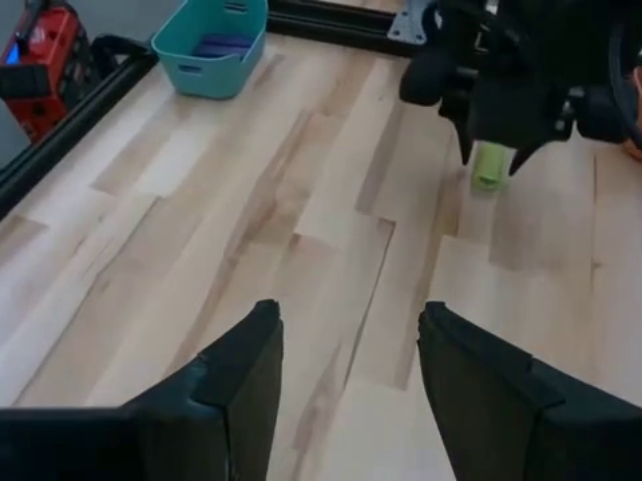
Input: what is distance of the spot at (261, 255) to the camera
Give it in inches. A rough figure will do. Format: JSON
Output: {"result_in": 15}
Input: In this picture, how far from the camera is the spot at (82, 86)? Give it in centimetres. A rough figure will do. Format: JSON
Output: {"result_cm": 162}
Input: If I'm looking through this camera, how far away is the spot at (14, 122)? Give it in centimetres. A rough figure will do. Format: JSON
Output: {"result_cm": 178}
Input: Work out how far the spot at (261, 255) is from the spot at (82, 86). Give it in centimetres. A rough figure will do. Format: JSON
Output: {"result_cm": 161}
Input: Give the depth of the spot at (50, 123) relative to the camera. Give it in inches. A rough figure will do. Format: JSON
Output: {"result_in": 58}
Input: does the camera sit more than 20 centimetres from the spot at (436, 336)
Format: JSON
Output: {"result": false}
